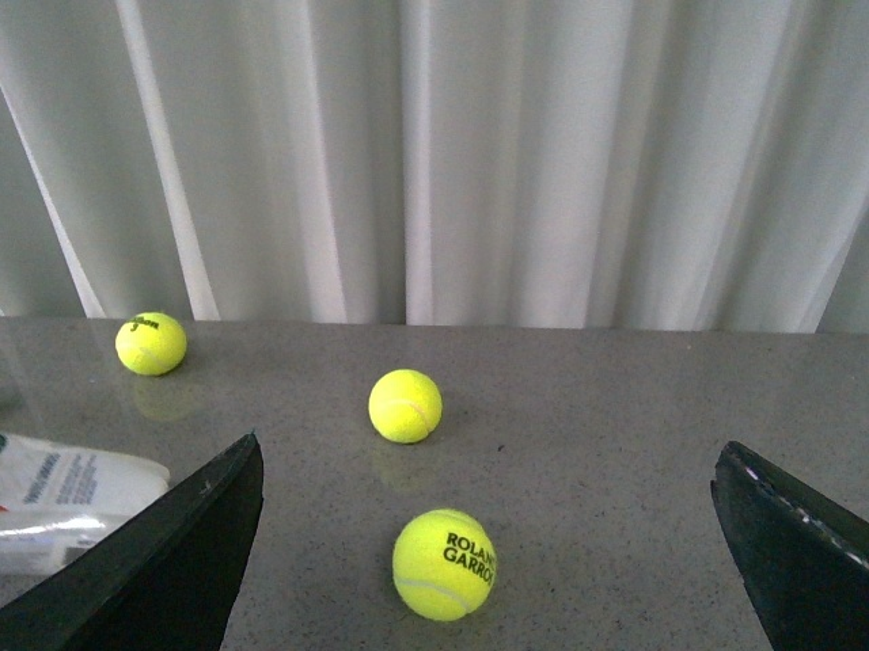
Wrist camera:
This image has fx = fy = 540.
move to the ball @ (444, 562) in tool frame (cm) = left by 0, down by 22, forward by 14
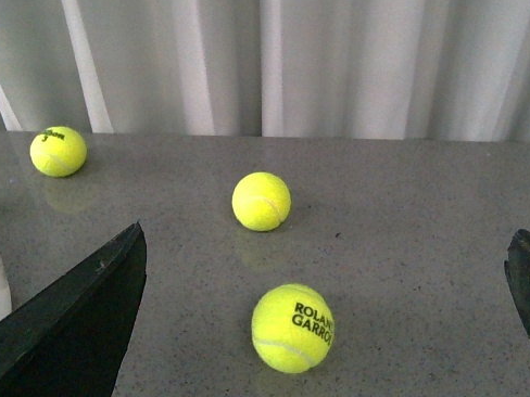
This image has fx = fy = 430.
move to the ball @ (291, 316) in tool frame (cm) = left by 0, down by 22, forward by 15
